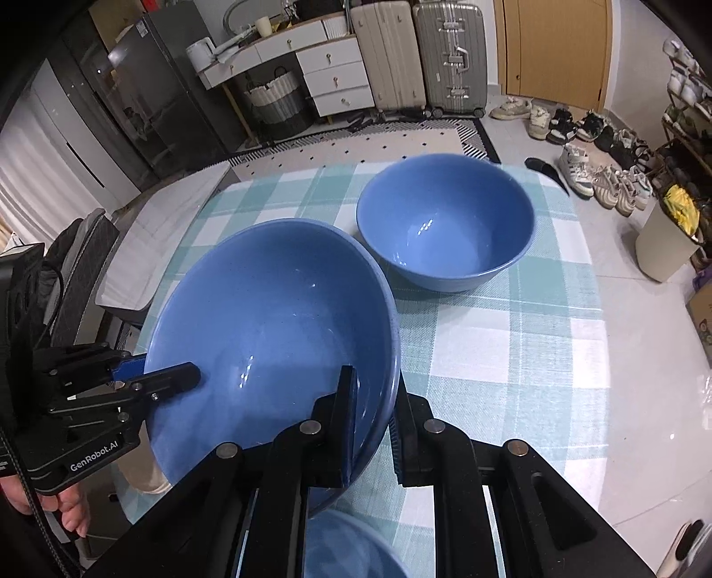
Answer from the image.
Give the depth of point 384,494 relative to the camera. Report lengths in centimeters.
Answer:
roughly 20.8 centimetres
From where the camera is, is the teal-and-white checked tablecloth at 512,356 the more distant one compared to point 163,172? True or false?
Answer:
false
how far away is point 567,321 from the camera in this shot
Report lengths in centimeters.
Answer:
roughly 23.7 centimetres
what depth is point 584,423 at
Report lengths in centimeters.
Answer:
roughly 18.8 centimetres
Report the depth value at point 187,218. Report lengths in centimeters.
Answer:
roughly 66.5 centimetres
